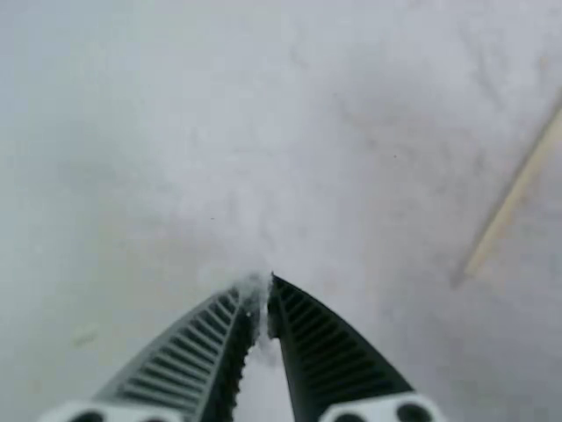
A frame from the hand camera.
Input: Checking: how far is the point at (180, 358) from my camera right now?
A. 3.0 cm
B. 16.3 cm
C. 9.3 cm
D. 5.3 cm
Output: C.
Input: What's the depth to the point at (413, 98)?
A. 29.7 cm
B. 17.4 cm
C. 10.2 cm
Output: B.
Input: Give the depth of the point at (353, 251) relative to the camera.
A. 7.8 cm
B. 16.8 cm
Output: B.
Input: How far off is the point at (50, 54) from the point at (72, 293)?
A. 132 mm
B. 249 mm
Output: A.
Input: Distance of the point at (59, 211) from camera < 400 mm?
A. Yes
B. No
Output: A.
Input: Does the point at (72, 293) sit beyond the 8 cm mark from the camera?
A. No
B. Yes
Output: B.
